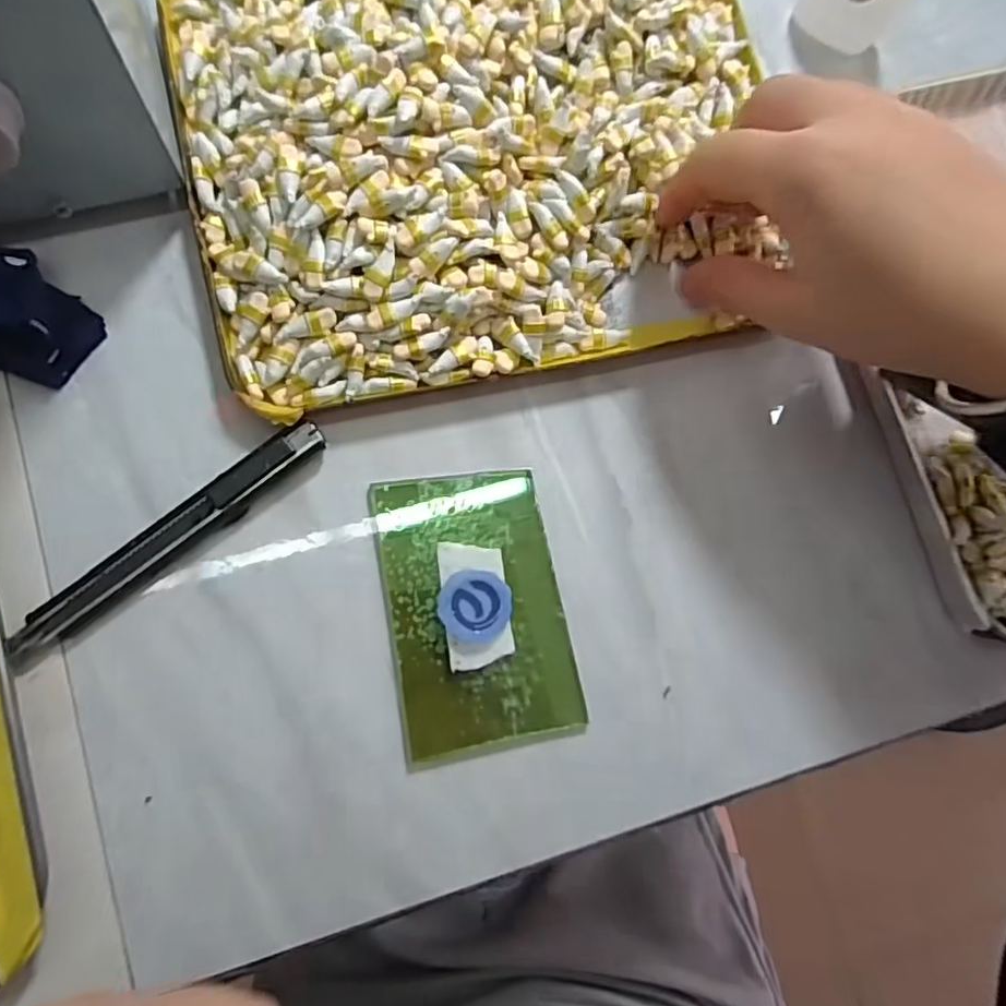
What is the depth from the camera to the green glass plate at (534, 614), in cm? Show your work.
Edges: (457, 475), (499, 750)
Real size parallel to the image plane ≈ 10.6 cm
Size in pixels = √((499 - 457)² + (750 - 475)²) = 278 px
Focal length ≈ 640 px
Distance from the camera = focal length × real size / size in pixels = 640 × 10.6 / 278 = 24.4 cm
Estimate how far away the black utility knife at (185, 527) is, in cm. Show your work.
Edges: (8, 658), (319, 431)
Real size parallel to the image plane ≈ 14.5 cm
Size in pixels = √((319 - 8)² + (658 - 431)²) = 385 px
Distance from the camera = focal length × real size / size in pixels = 640 × 14.5 / 385 = 24.1 cm
